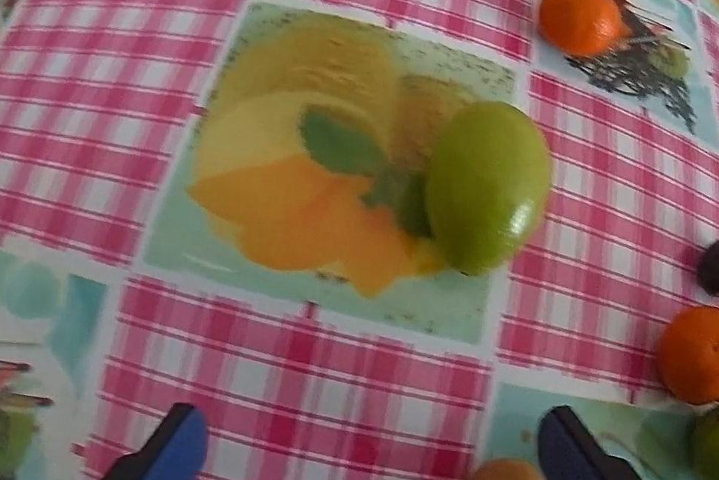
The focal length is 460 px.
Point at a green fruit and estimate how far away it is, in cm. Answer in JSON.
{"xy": [487, 183], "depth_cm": 12.4}
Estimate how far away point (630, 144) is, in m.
0.170
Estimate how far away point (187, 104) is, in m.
0.148
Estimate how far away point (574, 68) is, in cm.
17.4
